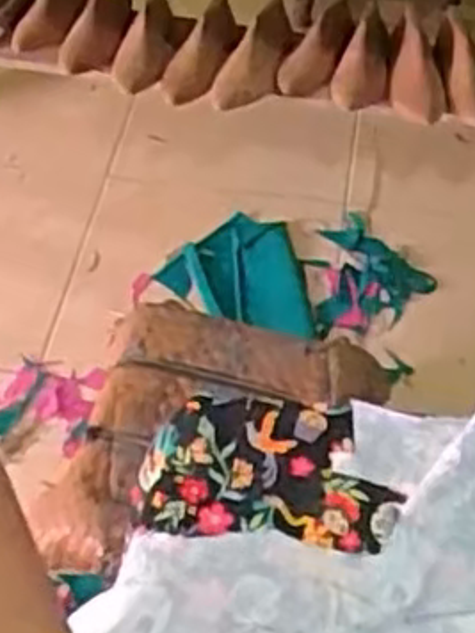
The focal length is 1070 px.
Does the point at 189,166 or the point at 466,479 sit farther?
the point at 189,166

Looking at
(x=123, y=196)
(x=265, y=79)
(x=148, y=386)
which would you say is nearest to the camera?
(x=148, y=386)

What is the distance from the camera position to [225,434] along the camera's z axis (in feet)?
2.085

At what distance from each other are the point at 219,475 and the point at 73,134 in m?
1.251

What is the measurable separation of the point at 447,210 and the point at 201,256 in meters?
0.427

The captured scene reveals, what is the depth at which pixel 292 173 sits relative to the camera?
1.700 m

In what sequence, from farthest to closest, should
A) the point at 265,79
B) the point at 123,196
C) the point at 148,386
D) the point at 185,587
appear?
the point at 123,196, the point at 265,79, the point at 148,386, the point at 185,587

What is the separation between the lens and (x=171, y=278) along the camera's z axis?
5.257 ft

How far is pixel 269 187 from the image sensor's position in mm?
1696

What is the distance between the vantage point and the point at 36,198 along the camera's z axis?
5.698ft

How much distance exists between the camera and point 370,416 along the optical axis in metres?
0.638

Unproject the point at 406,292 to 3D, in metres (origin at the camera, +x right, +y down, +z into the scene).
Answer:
(0.251, -0.036, 1.585)

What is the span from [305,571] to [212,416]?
0.106 meters

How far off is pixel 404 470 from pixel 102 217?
3.824ft

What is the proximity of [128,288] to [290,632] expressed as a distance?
1103 millimetres

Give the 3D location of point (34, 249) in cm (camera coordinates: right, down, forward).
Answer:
(-31.9, -10.6, 169.2)

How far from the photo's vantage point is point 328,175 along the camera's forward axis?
1.705 metres

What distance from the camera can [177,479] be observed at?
61.8 centimetres

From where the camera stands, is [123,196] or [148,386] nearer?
[148,386]

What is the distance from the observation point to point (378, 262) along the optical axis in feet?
5.254

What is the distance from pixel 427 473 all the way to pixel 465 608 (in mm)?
76

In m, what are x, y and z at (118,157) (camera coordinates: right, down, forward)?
(-0.198, -0.264, 1.761)
